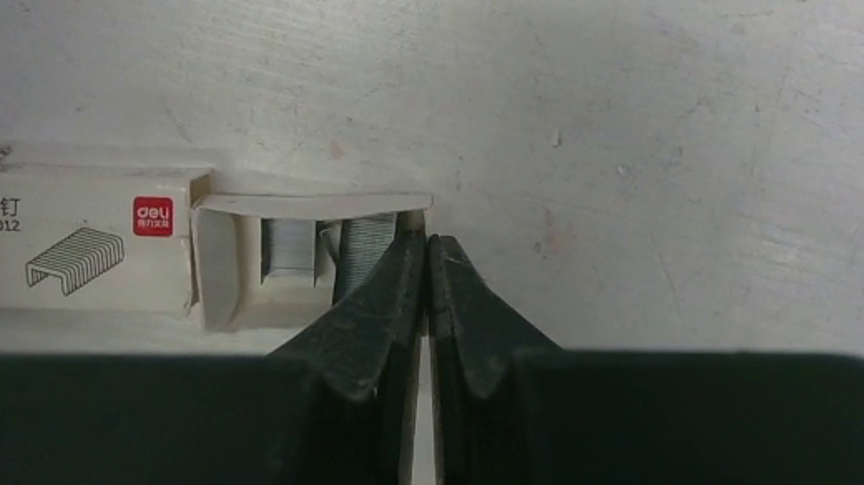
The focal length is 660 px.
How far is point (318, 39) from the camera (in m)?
0.14
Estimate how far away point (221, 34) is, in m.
0.14
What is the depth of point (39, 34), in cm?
14.6
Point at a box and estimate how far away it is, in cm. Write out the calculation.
Position in the image: (63, 235)
Opposite edges: (78, 307), (81, 166)
Apparent size = sqrt((81 - 78)**2 + (307 - 166)**2) = 141 px
True size ~ 3.1 cm
Distance = focal length * true size / apparent size = 660 * 3.1 / 141 = 14.5 cm
